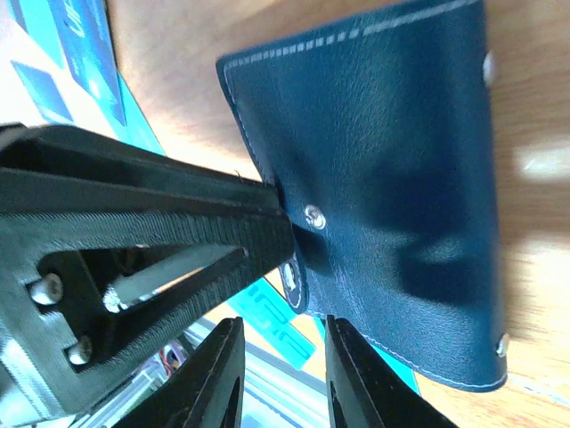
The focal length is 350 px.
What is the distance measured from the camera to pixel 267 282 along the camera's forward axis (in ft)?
0.65

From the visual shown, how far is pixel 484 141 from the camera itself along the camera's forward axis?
68mm

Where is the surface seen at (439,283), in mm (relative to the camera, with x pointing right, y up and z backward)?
(39, -18, -87)

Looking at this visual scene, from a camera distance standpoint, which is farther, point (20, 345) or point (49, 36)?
point (49, 36)

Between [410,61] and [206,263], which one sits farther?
[206,263]

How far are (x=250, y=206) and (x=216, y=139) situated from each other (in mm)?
64

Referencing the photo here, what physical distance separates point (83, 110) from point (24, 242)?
206mm

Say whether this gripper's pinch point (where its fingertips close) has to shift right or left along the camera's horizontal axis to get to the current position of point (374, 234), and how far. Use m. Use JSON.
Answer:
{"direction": "right", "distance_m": 0.024}

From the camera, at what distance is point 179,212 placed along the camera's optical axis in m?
0.09

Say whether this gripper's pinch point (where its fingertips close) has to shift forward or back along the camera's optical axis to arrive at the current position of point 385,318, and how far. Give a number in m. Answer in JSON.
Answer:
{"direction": "forward", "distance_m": 0.018}

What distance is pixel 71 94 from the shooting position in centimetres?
24.2

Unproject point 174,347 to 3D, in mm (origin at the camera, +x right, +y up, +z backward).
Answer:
(-144, -180, -462)

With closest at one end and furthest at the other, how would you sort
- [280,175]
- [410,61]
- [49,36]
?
[410,61]
[280,175]
[49,36]

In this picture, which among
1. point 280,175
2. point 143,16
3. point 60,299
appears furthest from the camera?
point 143,16

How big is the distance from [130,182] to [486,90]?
3.80 inches

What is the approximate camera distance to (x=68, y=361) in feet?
0.29

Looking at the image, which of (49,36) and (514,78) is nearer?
(514,78)

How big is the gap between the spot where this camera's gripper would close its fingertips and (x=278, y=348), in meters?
0.16

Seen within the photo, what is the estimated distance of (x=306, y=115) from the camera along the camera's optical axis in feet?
0.29

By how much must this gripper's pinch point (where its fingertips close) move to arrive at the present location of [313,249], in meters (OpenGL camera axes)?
(0.010, 0.021, -0.027)

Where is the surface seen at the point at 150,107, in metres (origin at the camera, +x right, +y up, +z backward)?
(-0.068, 0.053, -0.178)

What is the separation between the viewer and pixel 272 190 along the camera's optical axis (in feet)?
0.39

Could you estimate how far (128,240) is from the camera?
8.4cm

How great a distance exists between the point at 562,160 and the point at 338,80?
50 mm

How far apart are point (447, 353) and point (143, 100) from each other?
0.17 meters

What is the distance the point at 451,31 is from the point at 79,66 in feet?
0.70

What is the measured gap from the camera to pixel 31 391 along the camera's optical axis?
0.284ft
